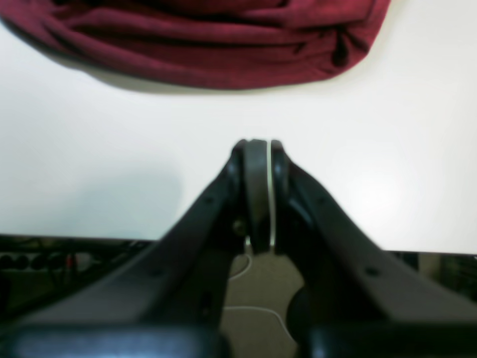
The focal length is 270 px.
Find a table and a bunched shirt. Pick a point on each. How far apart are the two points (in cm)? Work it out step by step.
Table: pixel (445, 149), depth ≈ 19.6 cm
Bunched shirt: pixel (207, 45), depth ≈ 17.0 cm
Difference across the image ≈ 17.7 cm
Depth difference = 19.6 - 17.0 = 2.6 cm
Total distance = sqrt(difference across the image^2 + depth difference^2) = sqrt(17.7^2 + 2.6^2) = 17.9 cm
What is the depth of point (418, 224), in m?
0.186
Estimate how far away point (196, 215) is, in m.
0.078
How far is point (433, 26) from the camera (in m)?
0.207
